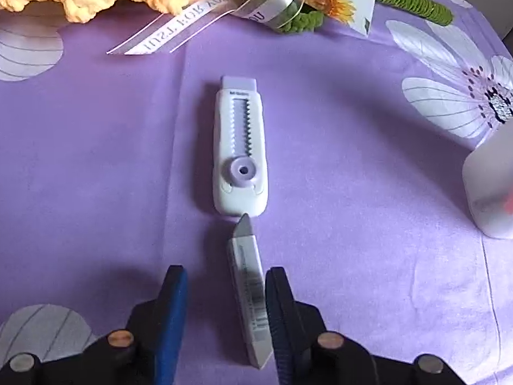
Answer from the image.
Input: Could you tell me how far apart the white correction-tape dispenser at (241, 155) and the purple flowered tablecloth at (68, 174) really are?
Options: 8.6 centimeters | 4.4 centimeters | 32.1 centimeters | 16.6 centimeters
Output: 8.6 centimeters
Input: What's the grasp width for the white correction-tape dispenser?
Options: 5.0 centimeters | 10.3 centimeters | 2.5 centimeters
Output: 2.5 centimeters
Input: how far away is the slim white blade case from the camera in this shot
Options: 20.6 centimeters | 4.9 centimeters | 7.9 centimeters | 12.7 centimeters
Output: 12.7 centimeters
